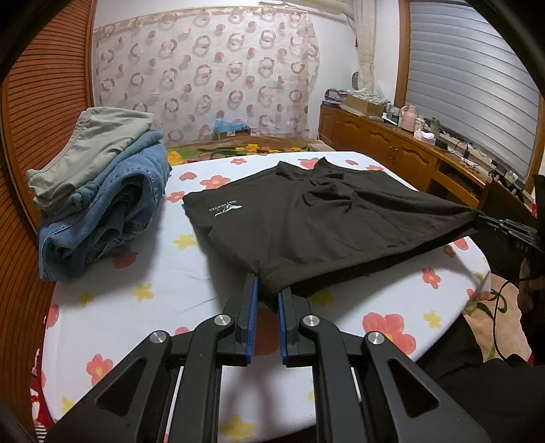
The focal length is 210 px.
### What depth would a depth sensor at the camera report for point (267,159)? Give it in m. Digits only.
0.424

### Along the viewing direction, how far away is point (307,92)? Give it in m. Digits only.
1.713

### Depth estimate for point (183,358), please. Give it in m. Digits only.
0.060

